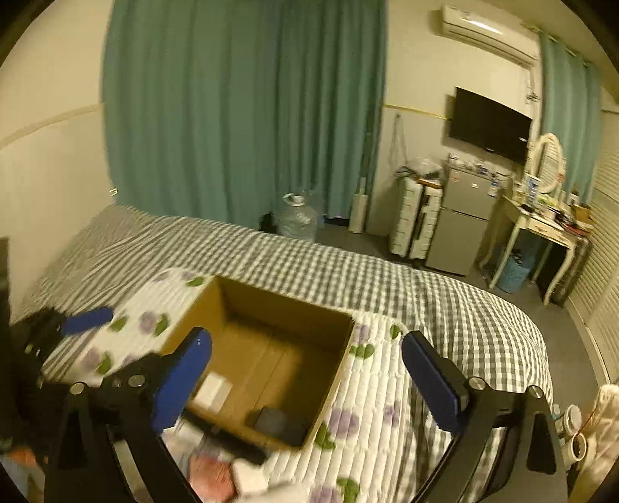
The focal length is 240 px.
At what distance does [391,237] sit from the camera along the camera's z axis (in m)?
1.798

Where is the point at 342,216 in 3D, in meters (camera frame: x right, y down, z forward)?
(0.312, -0.331, 2.265)

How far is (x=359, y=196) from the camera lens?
2.093m

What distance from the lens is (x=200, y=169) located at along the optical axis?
4.160 feet

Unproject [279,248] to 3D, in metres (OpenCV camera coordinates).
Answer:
(-0.071, -0.008, 0.581)

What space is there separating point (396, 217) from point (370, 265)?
130.3 cm

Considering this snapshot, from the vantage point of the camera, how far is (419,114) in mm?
1560

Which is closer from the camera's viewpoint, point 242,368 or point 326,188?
point 242,368

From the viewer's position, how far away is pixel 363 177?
2.037 meters

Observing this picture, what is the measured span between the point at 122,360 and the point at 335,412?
37.1 centimetres

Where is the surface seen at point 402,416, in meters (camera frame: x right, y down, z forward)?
(0.132, 0.230, 0.267)

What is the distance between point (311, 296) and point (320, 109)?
1894 millimetres

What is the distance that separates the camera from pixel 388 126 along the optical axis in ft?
5.615

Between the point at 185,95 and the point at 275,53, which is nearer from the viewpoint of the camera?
the point at 185,95

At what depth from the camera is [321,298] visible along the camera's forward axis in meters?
0.459

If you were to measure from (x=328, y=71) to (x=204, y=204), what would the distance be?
149.6 centimetres

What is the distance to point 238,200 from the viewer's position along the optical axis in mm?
1745

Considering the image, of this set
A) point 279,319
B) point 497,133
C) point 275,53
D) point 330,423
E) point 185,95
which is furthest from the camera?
point 275,53

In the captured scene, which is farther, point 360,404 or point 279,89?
point 279,89

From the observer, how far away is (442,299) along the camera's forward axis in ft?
1.450

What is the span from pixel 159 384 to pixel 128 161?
1170mm

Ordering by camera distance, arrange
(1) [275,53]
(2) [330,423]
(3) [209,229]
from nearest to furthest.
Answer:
1. (2) [330,423]
2. (3) [209,229]
3. (1) [275,53]

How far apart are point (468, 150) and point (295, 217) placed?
148.2 cm
